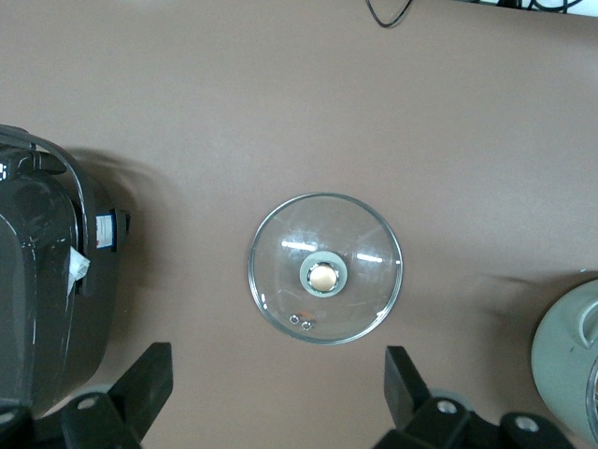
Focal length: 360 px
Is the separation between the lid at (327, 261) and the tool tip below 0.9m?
Yes.

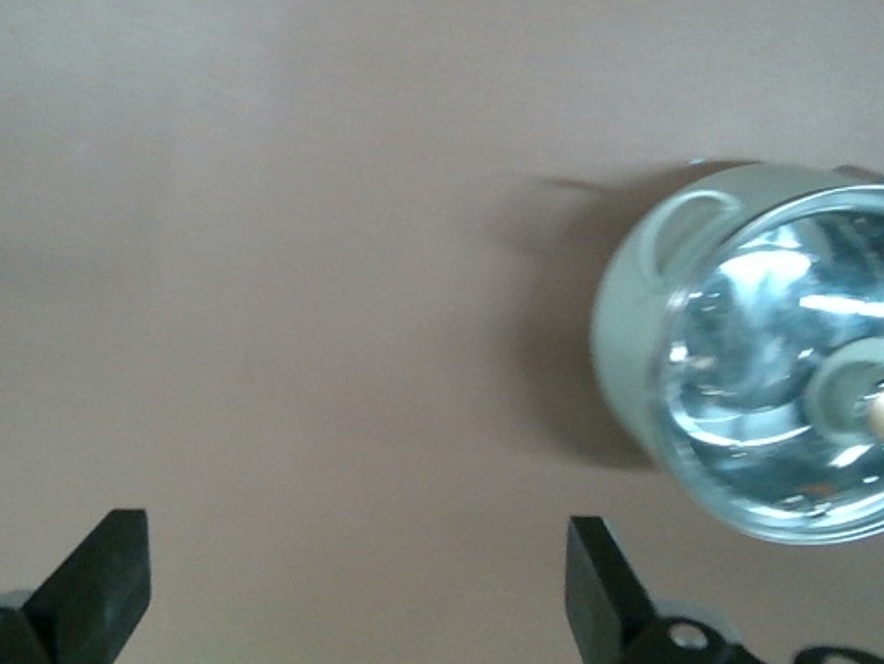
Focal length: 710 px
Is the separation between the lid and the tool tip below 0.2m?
No.

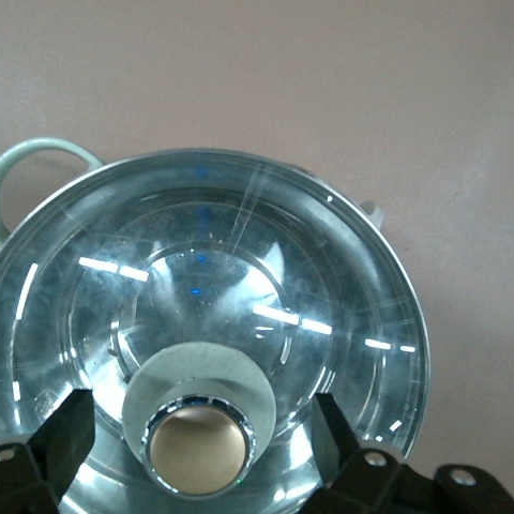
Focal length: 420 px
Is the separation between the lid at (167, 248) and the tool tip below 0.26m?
Yes.

